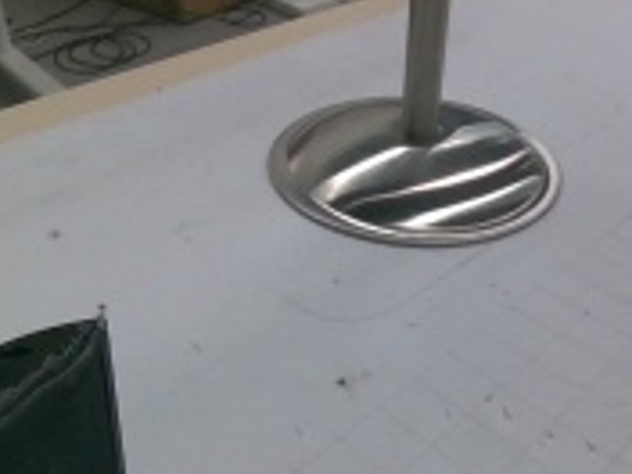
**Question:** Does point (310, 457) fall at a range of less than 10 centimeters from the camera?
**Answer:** no

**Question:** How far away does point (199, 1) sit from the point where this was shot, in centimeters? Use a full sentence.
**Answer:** The z-distance from the camera to point (199, 1) is 233.2 centimeters.

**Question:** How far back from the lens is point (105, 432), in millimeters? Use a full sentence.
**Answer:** Measured from the camera, point (105, 432) is 83 millimeters away.

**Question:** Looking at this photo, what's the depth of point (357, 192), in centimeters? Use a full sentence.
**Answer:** The camera sees point (357, 192) at a depth of 37.8 centimeters.

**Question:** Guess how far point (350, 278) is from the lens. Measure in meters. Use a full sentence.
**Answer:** The distance between the lens and point (350, 278) is 0.331 meters.

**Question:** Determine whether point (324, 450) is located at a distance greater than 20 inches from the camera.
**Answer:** no

